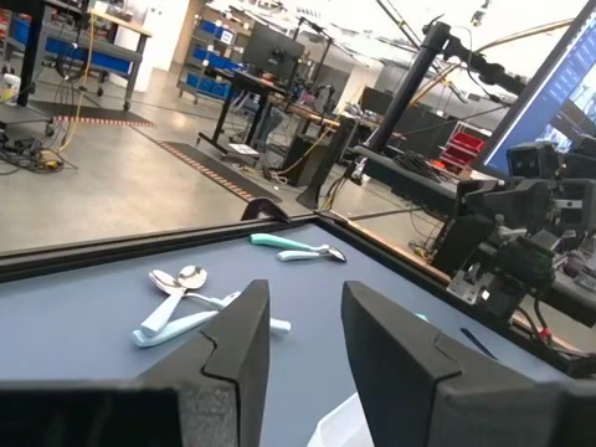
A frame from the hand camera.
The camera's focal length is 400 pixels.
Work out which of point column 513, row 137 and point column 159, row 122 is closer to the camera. Point column 513, row 137
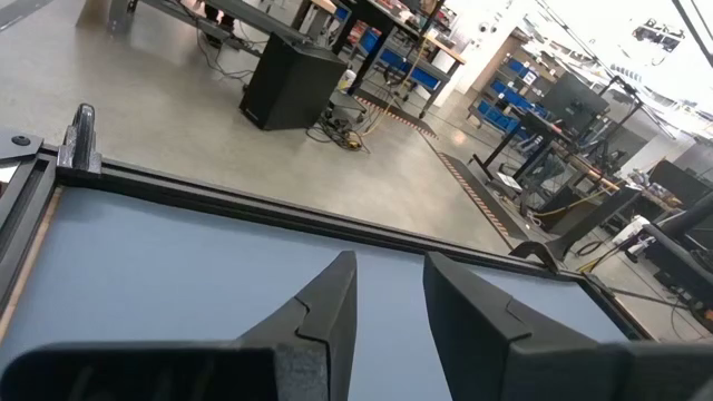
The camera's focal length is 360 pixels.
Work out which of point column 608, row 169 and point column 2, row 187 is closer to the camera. Point column 2, row 187
